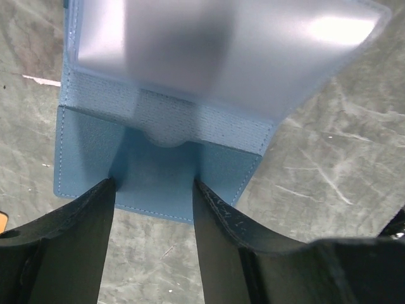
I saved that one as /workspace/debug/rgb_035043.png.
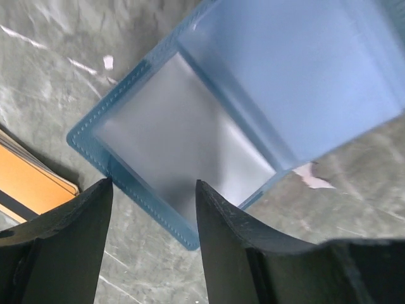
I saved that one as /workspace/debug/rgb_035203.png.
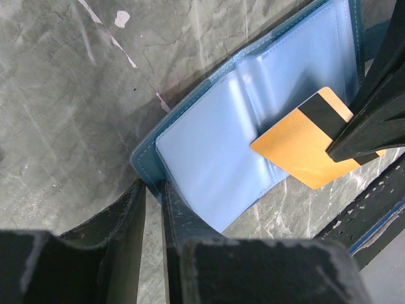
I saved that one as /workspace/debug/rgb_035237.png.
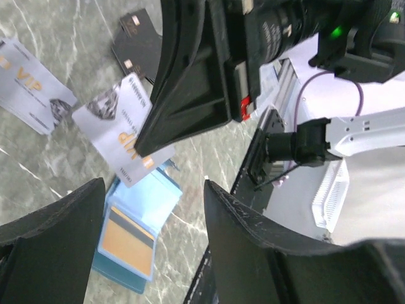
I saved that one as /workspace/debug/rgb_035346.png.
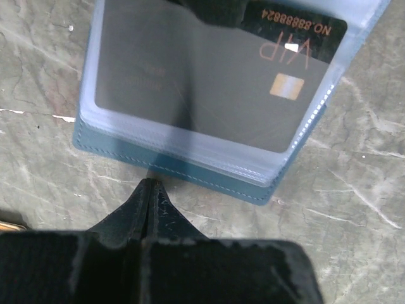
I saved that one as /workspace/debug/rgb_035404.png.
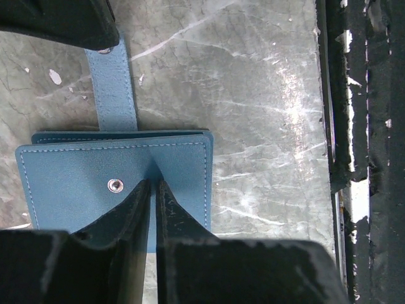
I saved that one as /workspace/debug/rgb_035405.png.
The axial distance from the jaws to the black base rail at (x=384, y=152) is 0.015 m.
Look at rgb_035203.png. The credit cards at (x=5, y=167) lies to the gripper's left.
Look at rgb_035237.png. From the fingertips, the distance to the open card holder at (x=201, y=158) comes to 0.031 m.
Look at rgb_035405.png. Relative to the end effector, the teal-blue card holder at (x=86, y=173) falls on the left.
